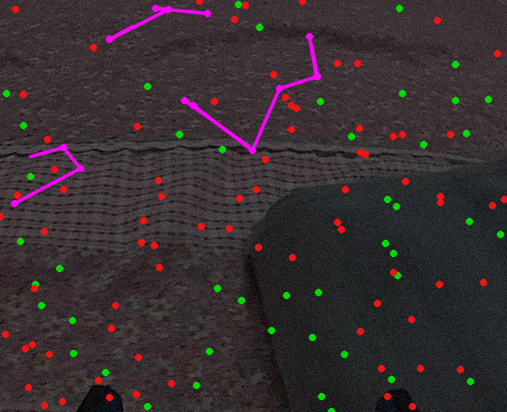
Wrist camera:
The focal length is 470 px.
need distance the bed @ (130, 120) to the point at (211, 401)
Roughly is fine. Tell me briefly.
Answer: Approximately 19 centimetres.
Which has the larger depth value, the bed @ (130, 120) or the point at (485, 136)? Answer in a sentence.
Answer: The point at (485, 136) sits farther back.
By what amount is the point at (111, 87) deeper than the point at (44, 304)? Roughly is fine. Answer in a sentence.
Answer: My estimate is 13 centimetres.
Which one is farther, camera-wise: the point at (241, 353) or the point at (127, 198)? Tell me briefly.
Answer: The point at (127, 198), by depth.
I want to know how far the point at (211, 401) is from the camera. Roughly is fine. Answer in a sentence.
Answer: The point at (211, 401) sits about 18 centimetres away.
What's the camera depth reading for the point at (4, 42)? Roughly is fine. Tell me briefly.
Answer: Looks like 35 centimetres.
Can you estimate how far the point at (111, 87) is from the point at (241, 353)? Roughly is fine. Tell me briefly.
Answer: Roughly 22 centimetres.
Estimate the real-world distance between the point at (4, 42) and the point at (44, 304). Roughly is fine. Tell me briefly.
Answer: Approximately 28 centimetres.
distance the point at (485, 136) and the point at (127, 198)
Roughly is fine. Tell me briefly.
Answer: Straight line: 31 centimetres.
